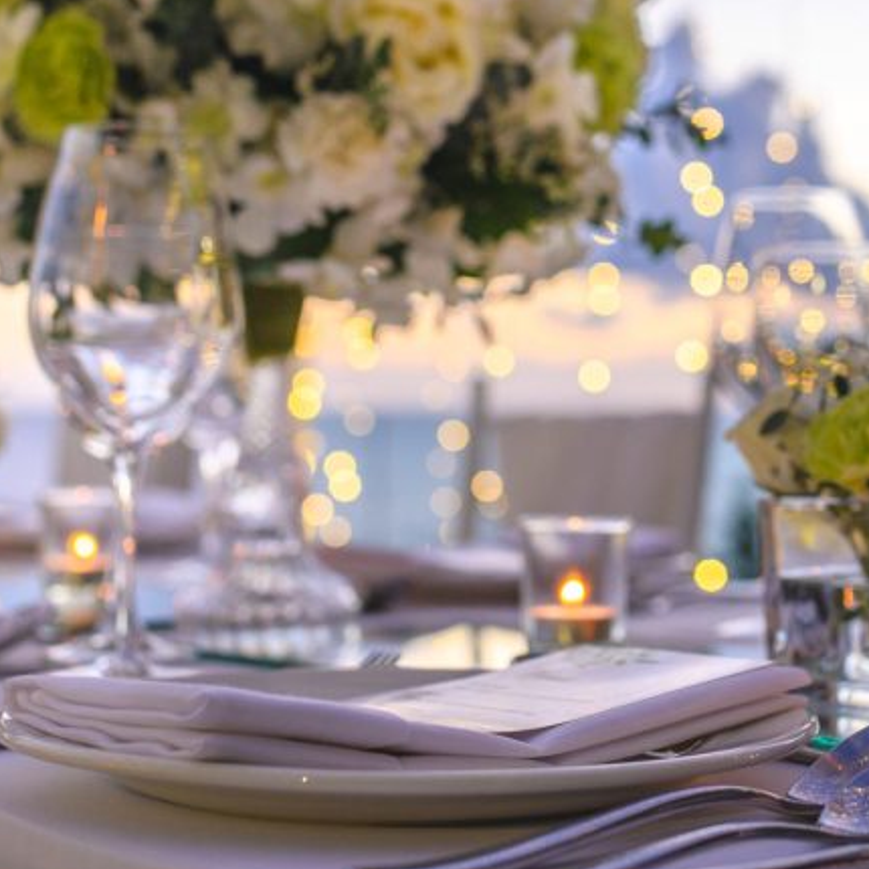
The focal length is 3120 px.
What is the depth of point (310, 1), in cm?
142.8
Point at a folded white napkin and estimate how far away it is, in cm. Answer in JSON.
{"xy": [423, 714], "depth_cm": 96.6}
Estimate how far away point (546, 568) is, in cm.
136.1
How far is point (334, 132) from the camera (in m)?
1.43
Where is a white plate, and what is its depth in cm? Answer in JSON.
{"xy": [409, 785], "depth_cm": 86.6}
